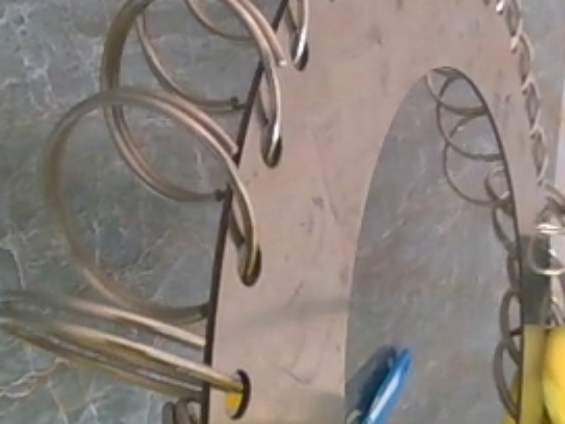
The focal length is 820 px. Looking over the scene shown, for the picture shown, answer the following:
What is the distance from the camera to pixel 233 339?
0.08 meters

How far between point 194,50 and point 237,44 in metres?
0.02

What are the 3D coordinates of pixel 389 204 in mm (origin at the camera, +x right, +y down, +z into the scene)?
(45, -3, 348)

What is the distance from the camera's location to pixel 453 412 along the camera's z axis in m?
0.45

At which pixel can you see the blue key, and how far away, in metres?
(385, 391), 0.346 metres

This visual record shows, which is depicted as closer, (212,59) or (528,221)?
(528,221)

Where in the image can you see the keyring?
[312,169]

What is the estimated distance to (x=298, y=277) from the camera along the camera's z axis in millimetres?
86

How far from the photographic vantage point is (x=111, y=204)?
199mm

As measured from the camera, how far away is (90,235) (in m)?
0.19

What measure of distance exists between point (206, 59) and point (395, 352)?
0.620 feet

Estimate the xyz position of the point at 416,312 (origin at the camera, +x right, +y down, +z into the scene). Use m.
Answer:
(0.062, 0.047, 0.386)

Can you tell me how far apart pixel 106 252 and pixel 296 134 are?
0.12 metres

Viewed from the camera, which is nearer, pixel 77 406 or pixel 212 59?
pixel 77 406

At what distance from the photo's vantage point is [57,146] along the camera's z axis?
0.17 meters

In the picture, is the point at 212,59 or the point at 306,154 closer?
the point at 306,154

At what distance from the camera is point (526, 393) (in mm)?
183

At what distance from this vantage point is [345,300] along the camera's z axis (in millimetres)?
94
